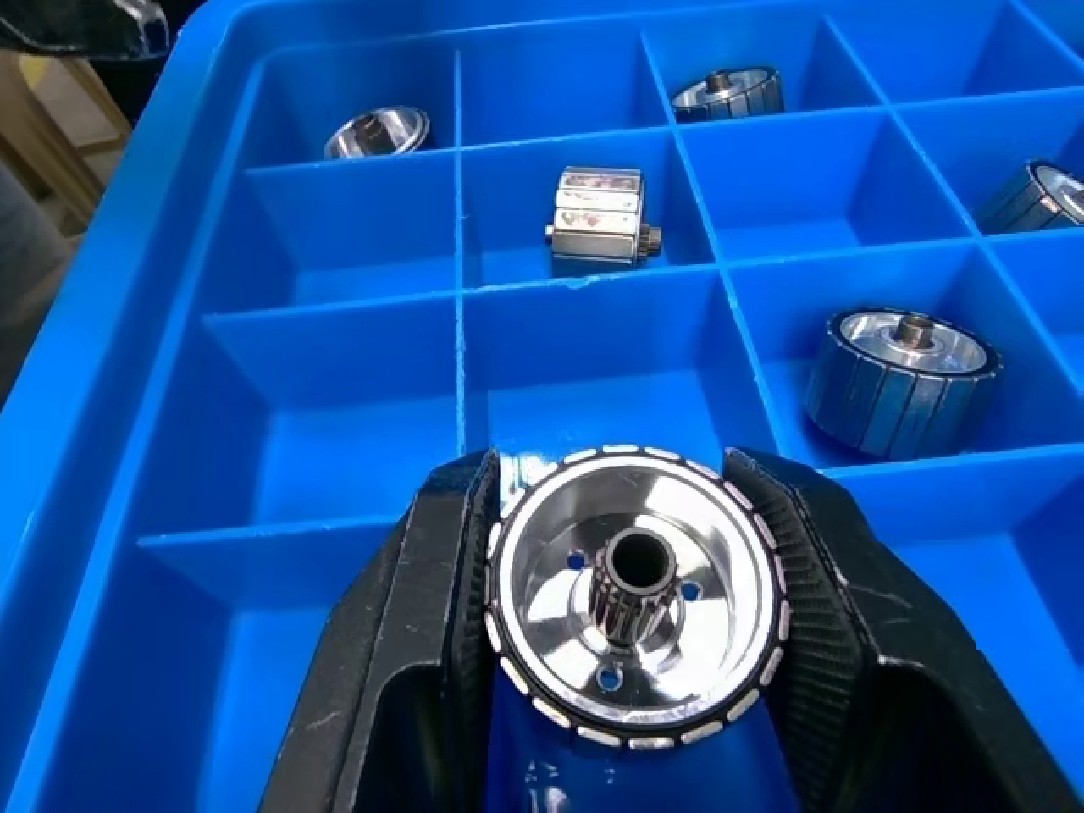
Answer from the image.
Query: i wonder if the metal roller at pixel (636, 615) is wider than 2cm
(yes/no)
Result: Yes.
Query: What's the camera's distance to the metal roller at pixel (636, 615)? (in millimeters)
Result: Approx. 73mm.
